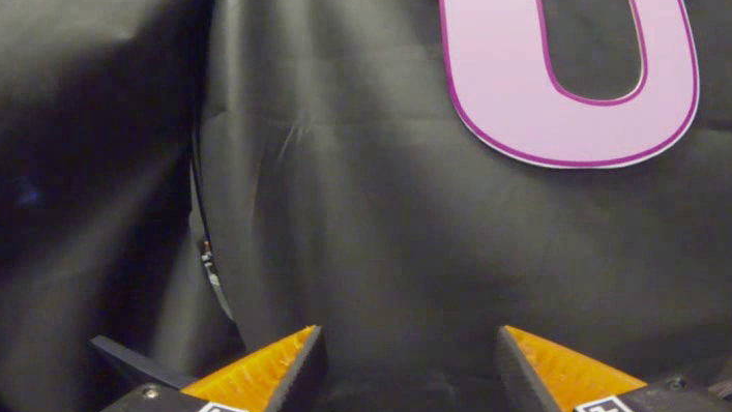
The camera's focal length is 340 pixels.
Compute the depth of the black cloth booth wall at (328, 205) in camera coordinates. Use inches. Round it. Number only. 13
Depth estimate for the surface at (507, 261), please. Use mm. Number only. 278
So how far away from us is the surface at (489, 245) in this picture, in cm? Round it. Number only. 28
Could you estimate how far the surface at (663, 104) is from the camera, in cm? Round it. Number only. 19
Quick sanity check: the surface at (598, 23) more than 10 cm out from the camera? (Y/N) Y.
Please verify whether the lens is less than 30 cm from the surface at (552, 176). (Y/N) Y.
